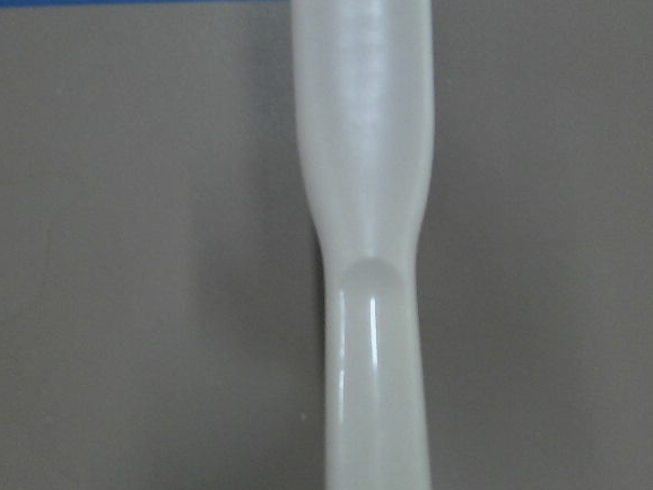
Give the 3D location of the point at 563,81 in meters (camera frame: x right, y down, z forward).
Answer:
(0.116, -0.080, 0.256)

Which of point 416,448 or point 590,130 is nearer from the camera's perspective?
point 416,448

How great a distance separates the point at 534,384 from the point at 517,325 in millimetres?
29

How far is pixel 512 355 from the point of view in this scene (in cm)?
24.9

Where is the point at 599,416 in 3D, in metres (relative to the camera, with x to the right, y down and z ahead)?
(0.129, 0.081, 0.247)

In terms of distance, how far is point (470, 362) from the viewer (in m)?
0.249

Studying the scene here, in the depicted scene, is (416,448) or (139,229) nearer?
(416,448)

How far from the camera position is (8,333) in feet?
0.818

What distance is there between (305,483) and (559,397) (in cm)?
12.7

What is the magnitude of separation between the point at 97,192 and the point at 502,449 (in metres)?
0.229

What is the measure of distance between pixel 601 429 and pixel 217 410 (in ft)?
0.597

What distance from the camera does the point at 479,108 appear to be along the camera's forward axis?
0.256 m

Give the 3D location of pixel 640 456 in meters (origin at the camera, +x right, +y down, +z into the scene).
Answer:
(0.148, 0.100, 0.246)

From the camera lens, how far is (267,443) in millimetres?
246

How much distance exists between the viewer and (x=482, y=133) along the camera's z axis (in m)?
0.255

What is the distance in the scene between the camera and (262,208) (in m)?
0.253

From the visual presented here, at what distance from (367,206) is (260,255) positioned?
0.321 feet

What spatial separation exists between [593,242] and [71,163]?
25.5cm

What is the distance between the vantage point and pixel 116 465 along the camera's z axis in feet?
0.807

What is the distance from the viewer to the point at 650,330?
249 mm
